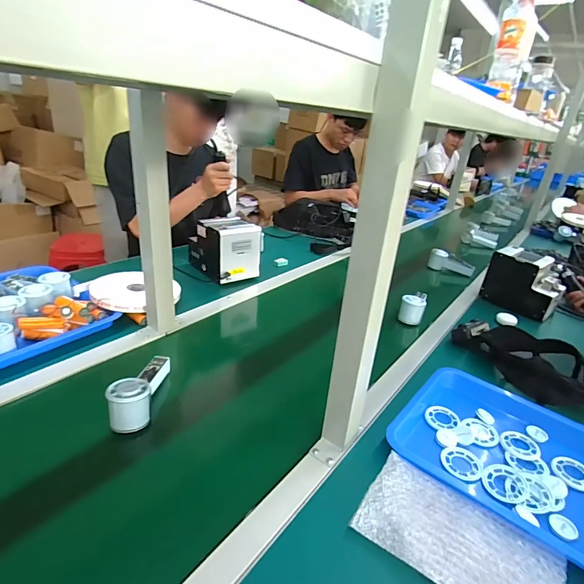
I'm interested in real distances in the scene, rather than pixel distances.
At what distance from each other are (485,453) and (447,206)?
1.77 m

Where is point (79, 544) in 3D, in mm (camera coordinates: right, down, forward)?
(-244, 291, 446)

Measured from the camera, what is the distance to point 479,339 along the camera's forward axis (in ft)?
2.58

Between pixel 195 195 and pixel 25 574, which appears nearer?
pixel 25 574

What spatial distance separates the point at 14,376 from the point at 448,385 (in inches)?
29.57

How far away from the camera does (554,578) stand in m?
0.39

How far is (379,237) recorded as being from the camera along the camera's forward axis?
40.9 centimetres

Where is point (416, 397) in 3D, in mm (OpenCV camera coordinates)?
(215, 181, 639)

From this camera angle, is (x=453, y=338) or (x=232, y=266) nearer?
(x=453, y=338)

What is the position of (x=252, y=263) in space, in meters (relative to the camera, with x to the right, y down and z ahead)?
(-0.104, -0.076, 1.032)

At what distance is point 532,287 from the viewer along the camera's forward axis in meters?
0.96

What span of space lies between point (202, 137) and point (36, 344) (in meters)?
0.82

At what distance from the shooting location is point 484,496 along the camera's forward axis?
473 mm

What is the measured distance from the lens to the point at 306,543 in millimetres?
425

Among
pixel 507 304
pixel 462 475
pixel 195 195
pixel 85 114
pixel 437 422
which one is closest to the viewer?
pixel 462 475

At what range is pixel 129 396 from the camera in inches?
21.42

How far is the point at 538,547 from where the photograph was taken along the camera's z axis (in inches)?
16.18

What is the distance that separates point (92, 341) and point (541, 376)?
0.86 metres

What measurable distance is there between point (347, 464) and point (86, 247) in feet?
7.35

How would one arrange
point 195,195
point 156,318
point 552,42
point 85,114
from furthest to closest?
point 552,42
point 85,114
point 195,195
point 156,318

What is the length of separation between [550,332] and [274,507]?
79.4cm

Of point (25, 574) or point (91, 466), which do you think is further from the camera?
point (91, 466)

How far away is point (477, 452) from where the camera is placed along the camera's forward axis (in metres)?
0.55
